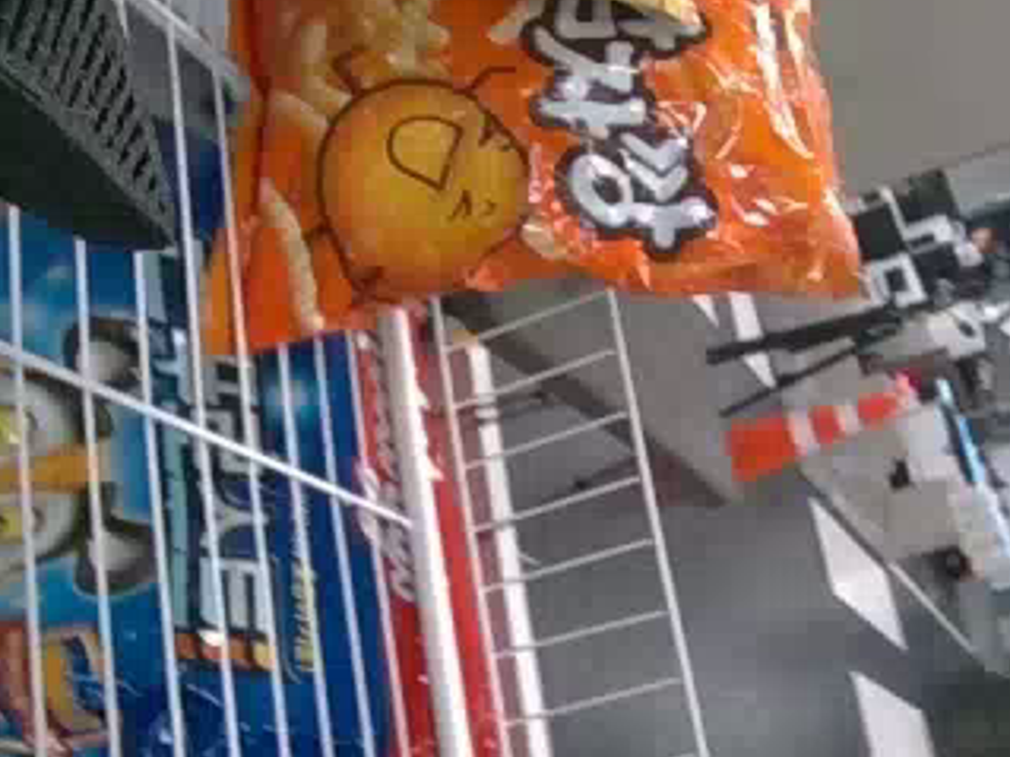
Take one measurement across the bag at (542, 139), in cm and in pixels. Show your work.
True size ≈ 22.1 cm
Edge pixels: (236, 167), (828, 114)
Size in pixels = √((828 - 236)² + (167 - 114)²) = 594 px
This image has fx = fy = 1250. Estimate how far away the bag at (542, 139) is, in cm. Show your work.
Depth = focal length × true size / size in pixels = 1250 × 22.1 / 594 = 46.5 cm
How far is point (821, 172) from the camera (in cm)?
45.9
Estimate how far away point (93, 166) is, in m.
0.131
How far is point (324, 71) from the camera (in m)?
0.447
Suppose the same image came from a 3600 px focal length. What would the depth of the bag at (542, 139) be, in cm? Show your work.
Depth = focal length × true size / size in pixels = 3600 × 22.1 / 594 = 133.9 cm
